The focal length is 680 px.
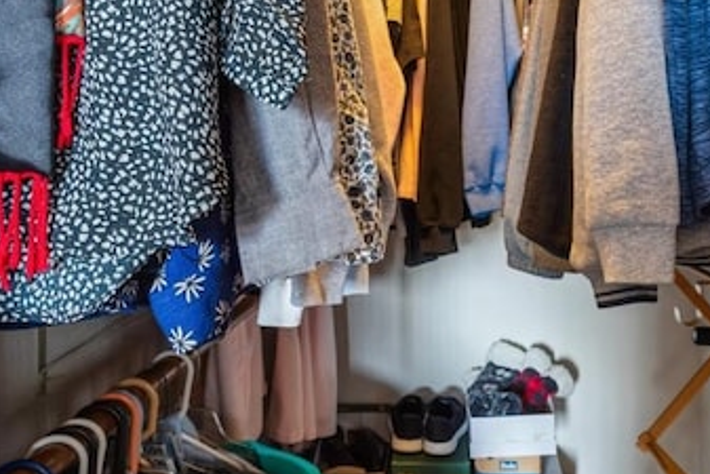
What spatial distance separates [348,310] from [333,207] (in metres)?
1.46

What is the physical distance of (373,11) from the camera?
901mm

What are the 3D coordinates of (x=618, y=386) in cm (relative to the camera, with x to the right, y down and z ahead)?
(76, 43, 192)

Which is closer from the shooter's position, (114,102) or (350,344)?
(114,102)

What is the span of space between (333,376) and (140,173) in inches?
52.4

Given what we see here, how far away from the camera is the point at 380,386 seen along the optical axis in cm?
202

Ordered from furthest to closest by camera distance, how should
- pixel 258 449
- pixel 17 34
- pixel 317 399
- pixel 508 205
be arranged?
1. pixel 317 399
2. pixel 258 449
3. pixel 508 205
4. pixel 17 34

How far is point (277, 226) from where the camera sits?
58cm

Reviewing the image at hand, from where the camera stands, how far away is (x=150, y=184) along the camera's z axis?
0.50 m

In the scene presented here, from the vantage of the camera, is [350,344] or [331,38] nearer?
[331,38]

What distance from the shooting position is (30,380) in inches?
43.7

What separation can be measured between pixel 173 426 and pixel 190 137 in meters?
0.82

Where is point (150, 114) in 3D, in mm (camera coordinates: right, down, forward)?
(-138, -86, 488)

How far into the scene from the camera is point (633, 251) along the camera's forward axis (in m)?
0.60

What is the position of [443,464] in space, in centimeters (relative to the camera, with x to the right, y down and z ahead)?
(22, 54, 168)

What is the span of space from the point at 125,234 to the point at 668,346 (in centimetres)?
178

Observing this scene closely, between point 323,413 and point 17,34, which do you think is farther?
point 323,413

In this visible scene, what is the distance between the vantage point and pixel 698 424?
6.23ft

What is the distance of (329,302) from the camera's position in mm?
781

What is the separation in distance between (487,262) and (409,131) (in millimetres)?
780

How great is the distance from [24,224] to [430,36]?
94cm

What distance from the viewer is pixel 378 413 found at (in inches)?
79.4

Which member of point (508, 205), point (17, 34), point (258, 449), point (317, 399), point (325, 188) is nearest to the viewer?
point (17, 34)
